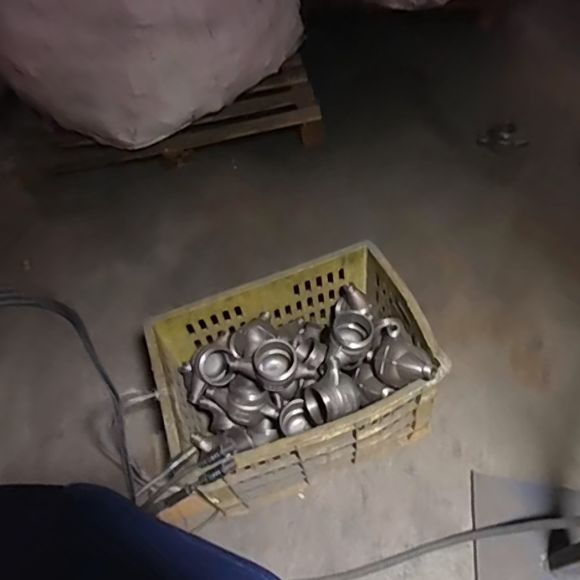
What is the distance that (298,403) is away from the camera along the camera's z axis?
3.028 ft

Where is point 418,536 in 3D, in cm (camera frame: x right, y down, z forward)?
(25.7, 49.2, 94.4)

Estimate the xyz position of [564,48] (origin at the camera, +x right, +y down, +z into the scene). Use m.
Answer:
(1.206, -1.057, 2.116)

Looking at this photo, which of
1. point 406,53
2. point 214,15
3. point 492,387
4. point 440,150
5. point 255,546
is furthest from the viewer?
point 406,53

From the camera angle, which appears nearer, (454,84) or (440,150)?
(440,150)

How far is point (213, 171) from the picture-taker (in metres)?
1.629

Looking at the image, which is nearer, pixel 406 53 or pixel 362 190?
pixel 362 190

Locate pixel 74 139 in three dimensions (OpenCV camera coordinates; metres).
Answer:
(-0.695, -0.487, 1.618)

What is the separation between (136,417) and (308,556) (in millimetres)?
506

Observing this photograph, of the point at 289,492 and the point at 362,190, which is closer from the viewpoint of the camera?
the point at 289,492

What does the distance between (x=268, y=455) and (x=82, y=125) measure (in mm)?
1220

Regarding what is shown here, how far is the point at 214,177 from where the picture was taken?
161.3 cm

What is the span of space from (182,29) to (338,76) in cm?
88.6

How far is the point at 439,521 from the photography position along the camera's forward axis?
960mm

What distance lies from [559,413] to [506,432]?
4.91 inches

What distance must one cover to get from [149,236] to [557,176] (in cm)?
124.2

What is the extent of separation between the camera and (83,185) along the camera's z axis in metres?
1.608

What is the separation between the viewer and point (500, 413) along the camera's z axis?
108.9 centimetres

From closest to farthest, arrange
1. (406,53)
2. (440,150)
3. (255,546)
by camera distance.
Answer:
(255,546) < (440,150) < (406,53)

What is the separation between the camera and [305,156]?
158.6 cm

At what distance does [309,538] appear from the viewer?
968mm

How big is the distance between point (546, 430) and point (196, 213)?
44.41 inches

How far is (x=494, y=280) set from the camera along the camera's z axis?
1221 millimetres
